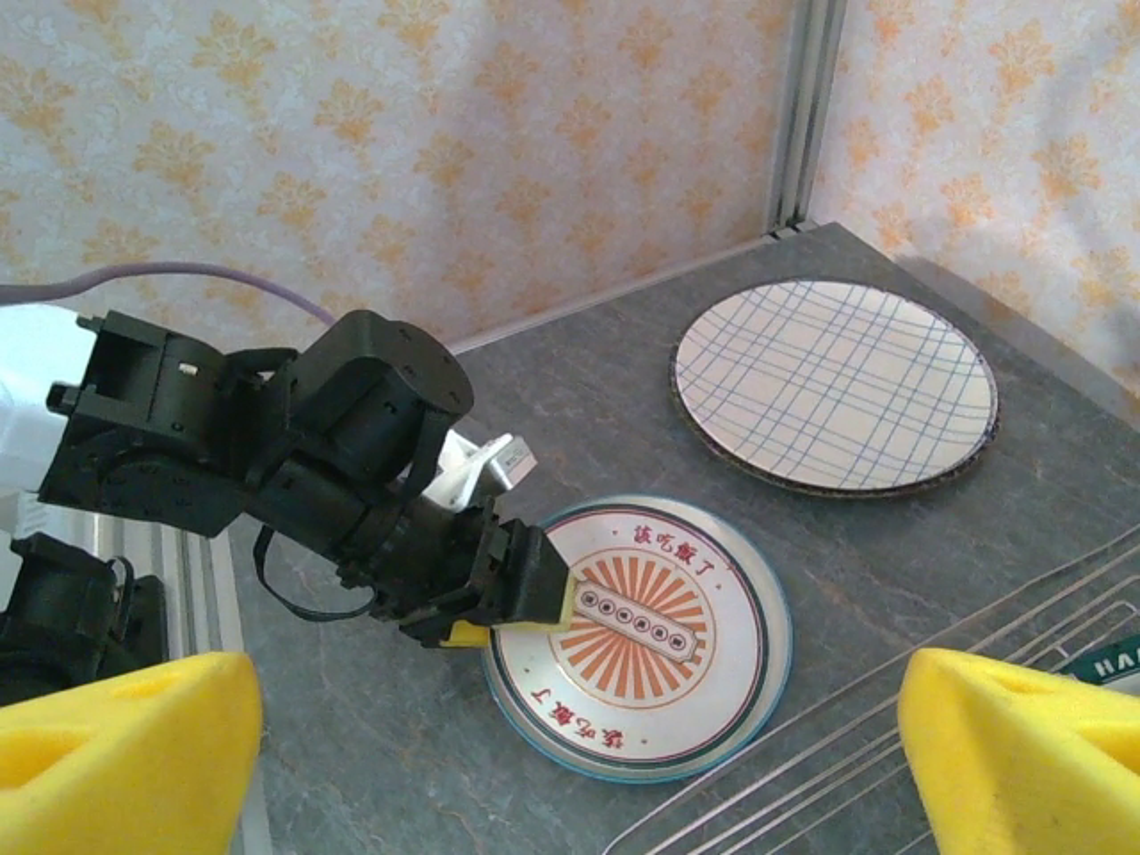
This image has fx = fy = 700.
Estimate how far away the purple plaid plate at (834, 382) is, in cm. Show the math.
Actual span: about 26.2 cm
Edges: (672, 388), (996, 388)
Apparent span = 996 - 672 = 324 px
Distance = focal length * actual span / apparent span = 700 * 26.2 / 324 = 56.6 cm
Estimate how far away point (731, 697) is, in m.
0.426
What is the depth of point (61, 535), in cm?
57.7
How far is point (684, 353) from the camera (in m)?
0.618
